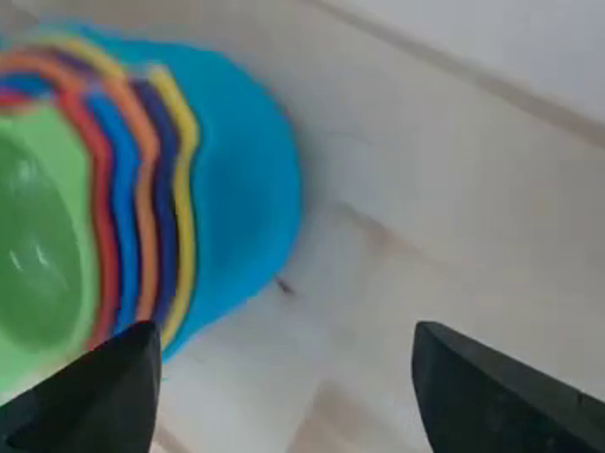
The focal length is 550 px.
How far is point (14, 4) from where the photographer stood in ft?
0.644

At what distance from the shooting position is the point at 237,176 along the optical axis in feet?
0.410

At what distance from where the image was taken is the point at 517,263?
0.132 meters

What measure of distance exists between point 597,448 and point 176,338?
87 millimetres

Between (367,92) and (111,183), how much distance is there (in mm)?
68

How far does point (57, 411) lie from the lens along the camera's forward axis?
0.064 m

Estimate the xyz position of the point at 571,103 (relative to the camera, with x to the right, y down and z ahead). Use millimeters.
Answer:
(54, -25, 119)

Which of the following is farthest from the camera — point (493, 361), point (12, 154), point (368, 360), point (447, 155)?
point (368, 360)

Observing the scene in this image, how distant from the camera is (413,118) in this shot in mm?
136

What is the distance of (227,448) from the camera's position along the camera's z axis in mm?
197

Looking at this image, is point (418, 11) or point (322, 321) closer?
point (418, 11)

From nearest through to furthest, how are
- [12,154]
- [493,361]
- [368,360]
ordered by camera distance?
[493,361]
[12,154]
[368,360]

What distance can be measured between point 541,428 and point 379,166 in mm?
83

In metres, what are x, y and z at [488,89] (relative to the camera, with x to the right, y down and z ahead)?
(0.040, -0.029, 0.126)

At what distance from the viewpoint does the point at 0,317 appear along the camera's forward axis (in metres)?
0.120

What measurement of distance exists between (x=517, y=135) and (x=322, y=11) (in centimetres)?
5.5

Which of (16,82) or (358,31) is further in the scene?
(358,31)

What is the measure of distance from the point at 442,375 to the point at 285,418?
0.097m

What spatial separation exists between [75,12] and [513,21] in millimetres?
138

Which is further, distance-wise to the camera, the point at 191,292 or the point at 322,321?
the point at 322,321

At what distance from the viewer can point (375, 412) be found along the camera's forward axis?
161 mm

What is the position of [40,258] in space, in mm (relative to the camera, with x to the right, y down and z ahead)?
(-58, 7, 116)

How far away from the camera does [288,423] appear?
179 mm
